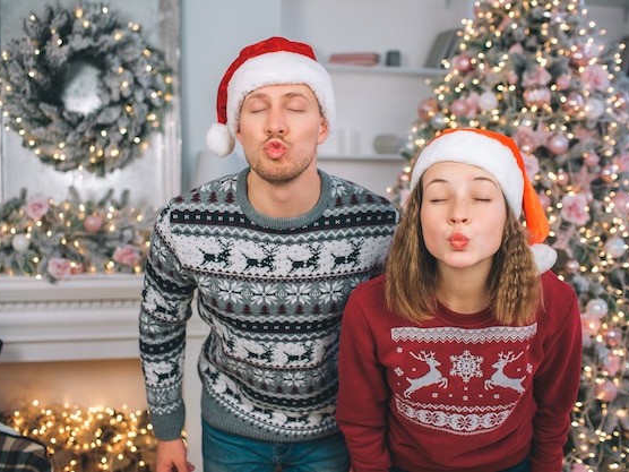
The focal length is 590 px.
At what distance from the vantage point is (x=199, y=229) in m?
1.26

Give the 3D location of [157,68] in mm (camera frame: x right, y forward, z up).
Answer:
(-665, 2506, 711)

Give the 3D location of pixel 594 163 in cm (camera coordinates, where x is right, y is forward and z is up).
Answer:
(98, 204, 25)

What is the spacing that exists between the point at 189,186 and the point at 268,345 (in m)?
1.56

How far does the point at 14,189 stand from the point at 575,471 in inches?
95.4

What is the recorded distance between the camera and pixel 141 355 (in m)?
1.40

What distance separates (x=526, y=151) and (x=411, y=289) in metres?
1.09

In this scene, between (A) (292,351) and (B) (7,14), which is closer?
(A) (292,351)

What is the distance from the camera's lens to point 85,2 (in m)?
2.44

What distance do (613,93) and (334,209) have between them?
147cm

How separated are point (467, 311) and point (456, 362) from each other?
10cm

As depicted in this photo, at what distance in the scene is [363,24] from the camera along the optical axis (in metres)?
3.65

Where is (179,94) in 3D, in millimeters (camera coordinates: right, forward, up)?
(-584, 2547, 611)

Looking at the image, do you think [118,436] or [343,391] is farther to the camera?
[118,436]

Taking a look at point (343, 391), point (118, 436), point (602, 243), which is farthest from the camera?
point (118, 436)

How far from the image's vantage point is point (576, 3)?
7.03ft

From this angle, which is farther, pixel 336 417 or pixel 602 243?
pixel 602 243

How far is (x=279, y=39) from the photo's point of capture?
4.28 ft

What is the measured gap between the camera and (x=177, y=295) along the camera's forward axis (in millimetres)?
1350

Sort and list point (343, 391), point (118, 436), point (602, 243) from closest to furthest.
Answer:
point (343, 391) < point (602, 243) < point (118, 436)

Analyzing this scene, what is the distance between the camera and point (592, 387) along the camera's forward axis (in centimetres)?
202

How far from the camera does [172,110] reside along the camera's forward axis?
2.55 metres

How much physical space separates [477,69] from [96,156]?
5.20 feet
